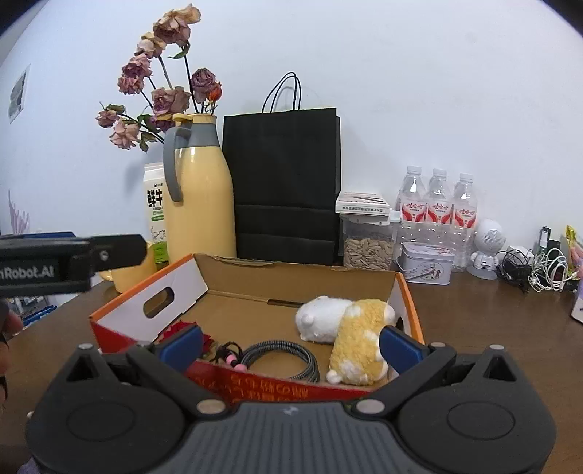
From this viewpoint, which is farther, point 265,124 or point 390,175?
point 390,175

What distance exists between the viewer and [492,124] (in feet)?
1.448

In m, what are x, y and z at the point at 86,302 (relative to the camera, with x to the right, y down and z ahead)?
(-0.383, 0.072, 0.393)

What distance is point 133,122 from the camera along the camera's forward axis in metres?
0.465

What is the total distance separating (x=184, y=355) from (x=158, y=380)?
0.045 m

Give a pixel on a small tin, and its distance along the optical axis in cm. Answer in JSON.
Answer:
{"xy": [425, 267], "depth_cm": 47.4}

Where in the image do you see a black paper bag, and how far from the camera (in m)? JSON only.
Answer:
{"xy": [283, 182], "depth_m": 0.520}

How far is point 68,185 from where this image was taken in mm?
842

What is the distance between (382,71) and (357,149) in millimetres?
205

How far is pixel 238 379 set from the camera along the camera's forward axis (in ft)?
0.606

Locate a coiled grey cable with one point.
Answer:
(280, 356)

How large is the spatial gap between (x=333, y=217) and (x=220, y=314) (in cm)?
27.5

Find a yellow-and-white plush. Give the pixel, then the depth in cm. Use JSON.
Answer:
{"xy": [360, 349], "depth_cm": 23.6}

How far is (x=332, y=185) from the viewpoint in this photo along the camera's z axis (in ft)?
1.596

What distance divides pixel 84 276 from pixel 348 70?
0.641 meters

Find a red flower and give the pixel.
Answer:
(175, 329)

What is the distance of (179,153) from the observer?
40.8 cm

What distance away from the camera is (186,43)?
1.069 ft

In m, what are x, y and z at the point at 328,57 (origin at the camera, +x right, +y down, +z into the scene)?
(0.084, -0.479, 0.494)

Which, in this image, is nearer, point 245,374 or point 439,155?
point 245,374

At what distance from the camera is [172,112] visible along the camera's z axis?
1.439ft

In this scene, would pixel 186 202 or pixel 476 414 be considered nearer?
pixel 476 414

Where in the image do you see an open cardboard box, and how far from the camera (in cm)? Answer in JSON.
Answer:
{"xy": [250, 291], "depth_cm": 42.2}
